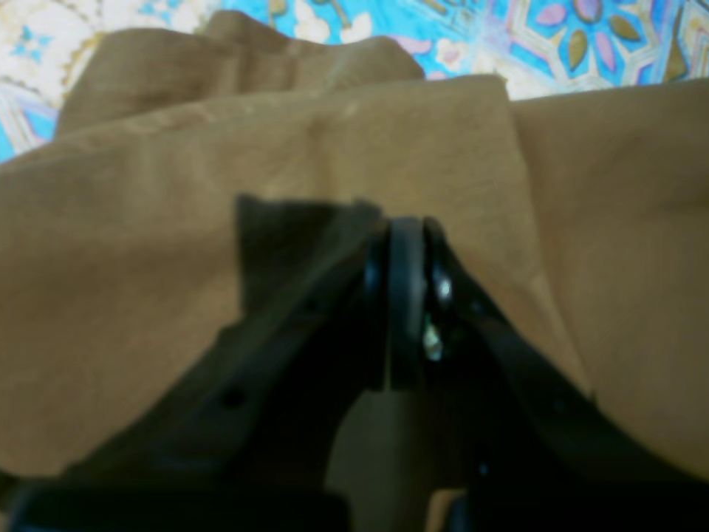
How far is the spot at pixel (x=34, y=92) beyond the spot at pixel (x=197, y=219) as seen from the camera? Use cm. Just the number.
2.3
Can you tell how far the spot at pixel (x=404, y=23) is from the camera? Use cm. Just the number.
15.5
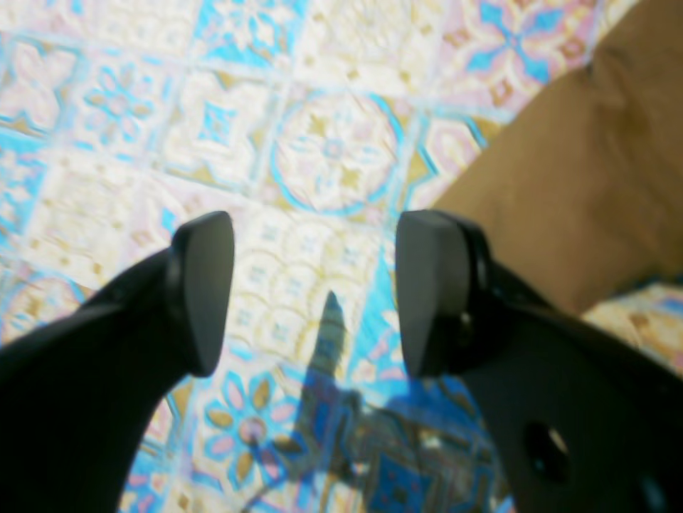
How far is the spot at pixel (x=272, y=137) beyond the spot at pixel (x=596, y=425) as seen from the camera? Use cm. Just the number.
20.5
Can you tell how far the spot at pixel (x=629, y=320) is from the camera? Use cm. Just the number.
20.3
